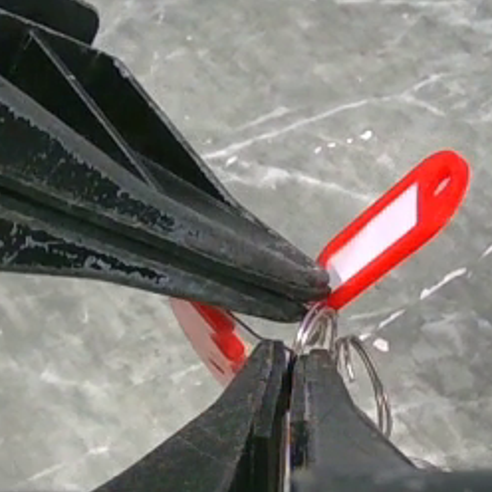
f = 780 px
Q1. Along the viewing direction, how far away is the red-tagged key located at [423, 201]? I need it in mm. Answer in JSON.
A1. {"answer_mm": 148}

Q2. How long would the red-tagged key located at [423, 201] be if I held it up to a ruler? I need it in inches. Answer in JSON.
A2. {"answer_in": 1.4}

